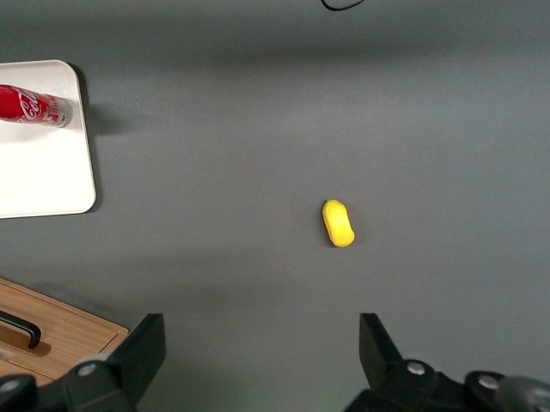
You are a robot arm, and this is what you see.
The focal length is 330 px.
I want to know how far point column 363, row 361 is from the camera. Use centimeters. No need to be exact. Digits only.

13

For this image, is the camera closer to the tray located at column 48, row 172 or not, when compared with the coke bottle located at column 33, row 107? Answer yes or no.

no

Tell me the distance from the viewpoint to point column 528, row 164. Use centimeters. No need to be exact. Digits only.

60

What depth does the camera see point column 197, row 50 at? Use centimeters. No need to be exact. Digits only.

57

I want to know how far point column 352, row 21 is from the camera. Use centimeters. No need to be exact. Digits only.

56

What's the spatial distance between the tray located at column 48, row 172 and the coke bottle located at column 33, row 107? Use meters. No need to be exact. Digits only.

0.14

